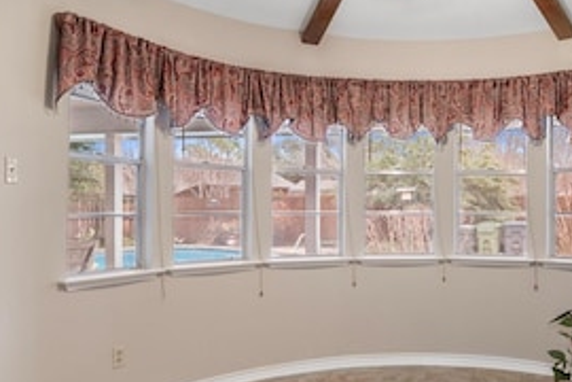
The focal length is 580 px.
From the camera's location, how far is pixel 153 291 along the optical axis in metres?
3.82

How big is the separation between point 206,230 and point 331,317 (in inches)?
44.2

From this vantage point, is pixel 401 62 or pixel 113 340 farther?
pixel 401 62

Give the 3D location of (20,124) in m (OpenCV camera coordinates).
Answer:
(-1.19, -0.31, 3.08)

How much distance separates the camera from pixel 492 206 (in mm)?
4265

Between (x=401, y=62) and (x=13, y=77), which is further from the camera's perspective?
(x=401, y=62)

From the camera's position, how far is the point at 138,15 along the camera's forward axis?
3698 mm

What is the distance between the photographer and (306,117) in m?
4.29

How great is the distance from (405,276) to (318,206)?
0.86 meters

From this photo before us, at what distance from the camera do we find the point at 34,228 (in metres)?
3.17

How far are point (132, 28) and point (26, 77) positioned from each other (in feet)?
2.50

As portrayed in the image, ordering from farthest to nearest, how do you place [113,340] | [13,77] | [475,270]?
1. [475,270]
2. [113,340]
3. [13,77]

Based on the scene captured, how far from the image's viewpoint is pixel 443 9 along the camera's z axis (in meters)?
4.02

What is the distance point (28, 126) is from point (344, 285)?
2.33 meters

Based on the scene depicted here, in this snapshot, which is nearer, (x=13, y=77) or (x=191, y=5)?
(x=13, y=77)

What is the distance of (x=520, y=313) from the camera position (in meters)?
4.05

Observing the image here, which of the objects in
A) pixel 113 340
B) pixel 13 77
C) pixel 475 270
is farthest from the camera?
pixel 475 270

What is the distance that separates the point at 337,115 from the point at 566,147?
5.65 feet

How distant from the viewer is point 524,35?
403 centimetres

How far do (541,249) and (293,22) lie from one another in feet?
8.05

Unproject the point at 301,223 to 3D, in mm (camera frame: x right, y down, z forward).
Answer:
(157, 252, 4498)

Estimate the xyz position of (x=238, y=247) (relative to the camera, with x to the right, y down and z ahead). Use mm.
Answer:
(-292, 402, 4305)

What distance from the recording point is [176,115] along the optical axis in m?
3.82
